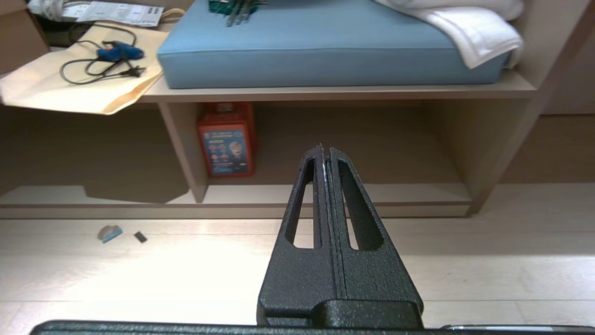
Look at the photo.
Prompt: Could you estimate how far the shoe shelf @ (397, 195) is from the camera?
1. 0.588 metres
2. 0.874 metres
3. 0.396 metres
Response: 2. 0.874 metres

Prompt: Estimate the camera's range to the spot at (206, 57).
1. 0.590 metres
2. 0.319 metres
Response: 1. 0.590 metres

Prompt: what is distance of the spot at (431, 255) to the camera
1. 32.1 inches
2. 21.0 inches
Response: 1. 32.1 inches

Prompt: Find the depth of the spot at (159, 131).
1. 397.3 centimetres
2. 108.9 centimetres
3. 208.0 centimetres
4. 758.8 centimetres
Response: 2. 108.9 centimetres

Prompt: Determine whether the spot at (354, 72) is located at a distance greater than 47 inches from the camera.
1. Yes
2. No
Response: 2. No

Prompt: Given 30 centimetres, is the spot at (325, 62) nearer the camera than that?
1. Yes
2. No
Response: 2. No

